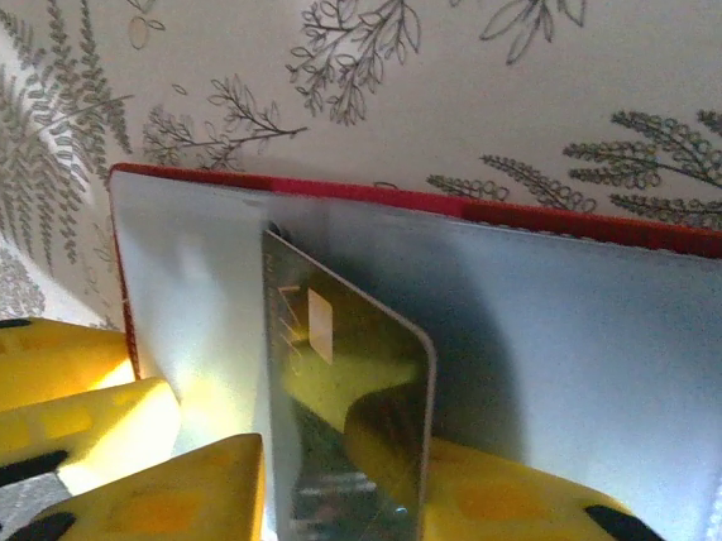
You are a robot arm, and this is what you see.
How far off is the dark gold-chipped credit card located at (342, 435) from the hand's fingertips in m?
0.011 m.
